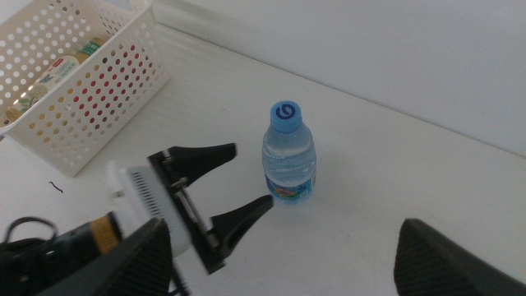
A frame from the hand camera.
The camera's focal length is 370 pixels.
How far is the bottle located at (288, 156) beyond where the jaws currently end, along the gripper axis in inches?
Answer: 10.7
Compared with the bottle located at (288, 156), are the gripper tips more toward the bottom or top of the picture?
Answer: bottom
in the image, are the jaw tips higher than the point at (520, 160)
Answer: no
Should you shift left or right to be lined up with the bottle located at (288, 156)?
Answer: right
